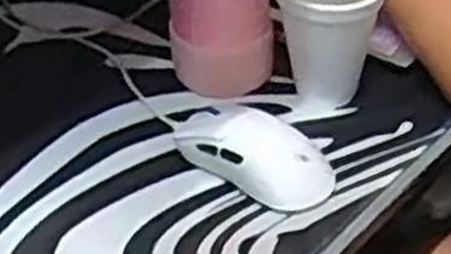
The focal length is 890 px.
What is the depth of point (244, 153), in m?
0.58
